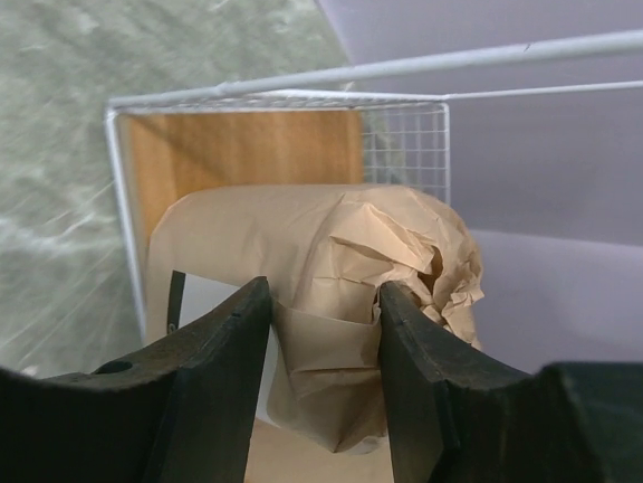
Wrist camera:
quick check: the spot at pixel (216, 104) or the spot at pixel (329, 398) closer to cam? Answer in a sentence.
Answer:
The spot at pixel (329, 398) is nearer the lens.
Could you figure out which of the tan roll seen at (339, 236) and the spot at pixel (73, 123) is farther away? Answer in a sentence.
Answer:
The spot at pixel (73, 123) is further away.
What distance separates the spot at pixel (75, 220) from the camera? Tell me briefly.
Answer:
Close to 7.7 inches.
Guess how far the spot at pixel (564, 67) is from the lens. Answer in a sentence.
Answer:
The depth is 11.1 inches.
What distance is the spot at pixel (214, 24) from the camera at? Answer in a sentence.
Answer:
The camera is 9.4 inches from the spot at pixel (214, 24).
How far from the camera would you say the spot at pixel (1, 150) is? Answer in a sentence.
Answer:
It's about 6.7 inches away.
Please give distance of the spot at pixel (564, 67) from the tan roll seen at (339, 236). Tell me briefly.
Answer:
9.6 inches or so.
